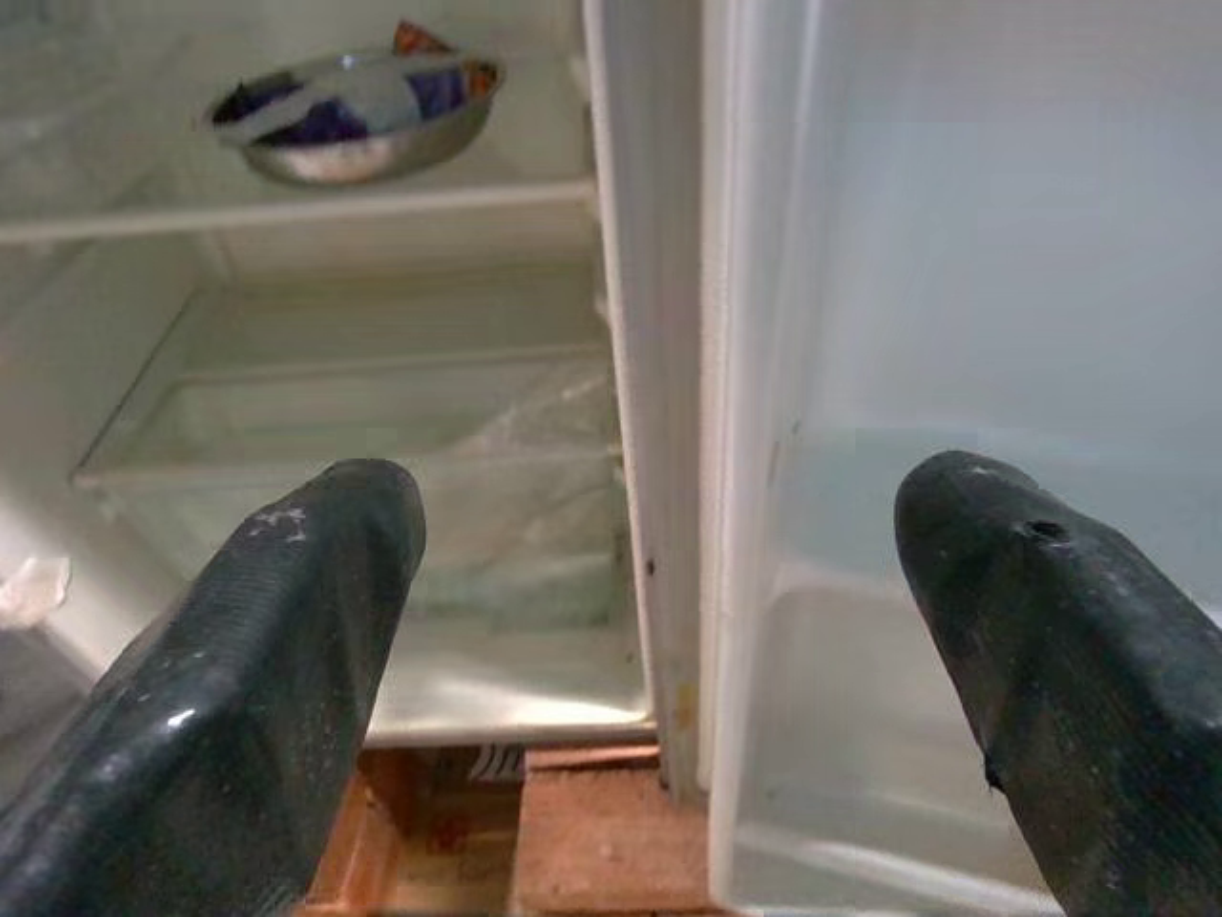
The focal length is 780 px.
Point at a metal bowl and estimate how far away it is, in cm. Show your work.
Location: (354, 123)
Edges: (244, 159), (497, 62)
Apparent size = √((497 − 244)² + (159 − 62)²) = 271 px
Physical size ≈ 14.5 cm
Depth = focal length × physical size ÷ apparent size = 780 × 14.5 ÷ 271 = 41.7 cm
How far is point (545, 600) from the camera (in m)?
0.664
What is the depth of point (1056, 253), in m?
0.211
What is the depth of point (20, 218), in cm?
41.7
